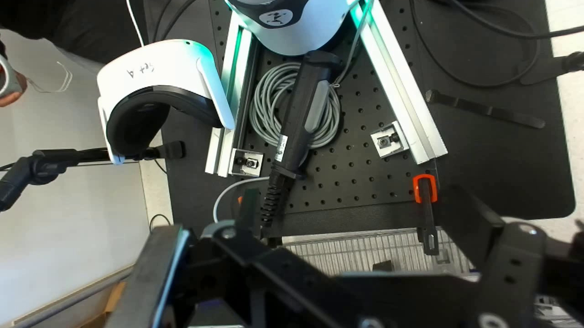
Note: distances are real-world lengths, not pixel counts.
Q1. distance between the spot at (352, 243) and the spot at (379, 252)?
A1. 0.096 m

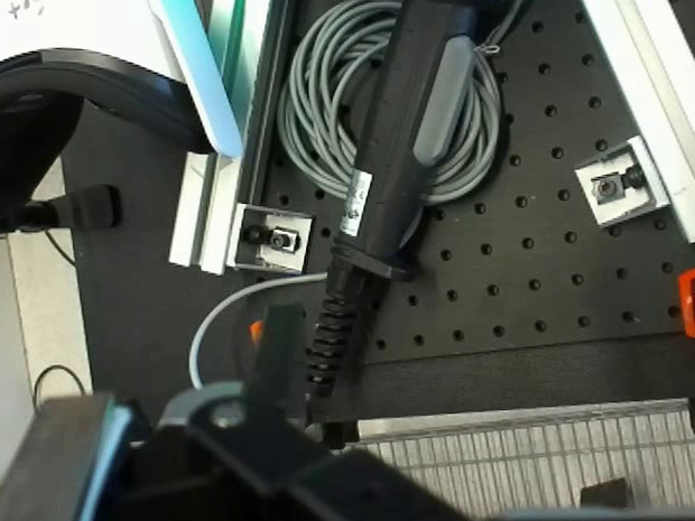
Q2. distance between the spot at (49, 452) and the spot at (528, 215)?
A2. 0.420 m

